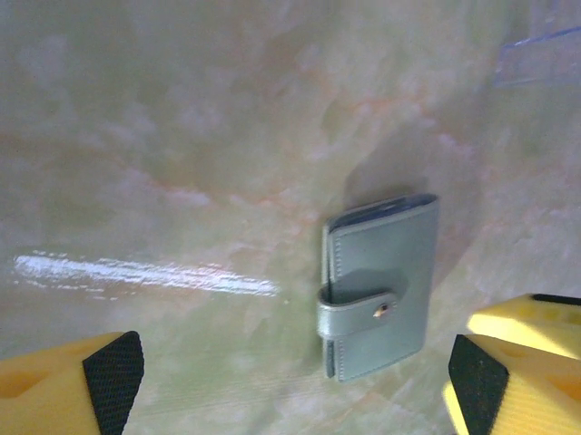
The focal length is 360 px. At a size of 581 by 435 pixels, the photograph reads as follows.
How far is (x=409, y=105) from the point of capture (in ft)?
0.61

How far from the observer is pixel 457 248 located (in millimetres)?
253

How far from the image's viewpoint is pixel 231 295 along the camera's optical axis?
17.0 centimetres

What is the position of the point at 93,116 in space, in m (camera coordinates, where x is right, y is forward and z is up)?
(-0.066, 0.118, 0.034)

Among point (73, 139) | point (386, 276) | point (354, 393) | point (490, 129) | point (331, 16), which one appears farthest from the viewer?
point (354, 393)

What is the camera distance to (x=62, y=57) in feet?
0.36

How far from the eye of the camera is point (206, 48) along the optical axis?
12.8 cm

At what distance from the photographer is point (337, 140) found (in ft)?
0.56

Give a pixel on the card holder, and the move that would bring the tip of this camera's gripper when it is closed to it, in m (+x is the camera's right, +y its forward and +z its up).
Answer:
[379,285], offset (0.048, 0.101, -0.008)

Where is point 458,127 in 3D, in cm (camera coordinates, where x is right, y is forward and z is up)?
(10.0, 21.0, 5.3)

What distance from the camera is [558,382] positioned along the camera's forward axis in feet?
0.22

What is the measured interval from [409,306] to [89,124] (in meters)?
0.19

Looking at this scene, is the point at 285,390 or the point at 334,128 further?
the point at 285,390

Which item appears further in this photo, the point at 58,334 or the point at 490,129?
the point at 490,129

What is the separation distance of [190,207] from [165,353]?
7.1cm

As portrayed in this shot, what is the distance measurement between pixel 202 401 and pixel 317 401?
0.273ft

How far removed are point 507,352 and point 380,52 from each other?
13.8 cm

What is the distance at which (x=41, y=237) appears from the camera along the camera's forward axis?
0.401 feet
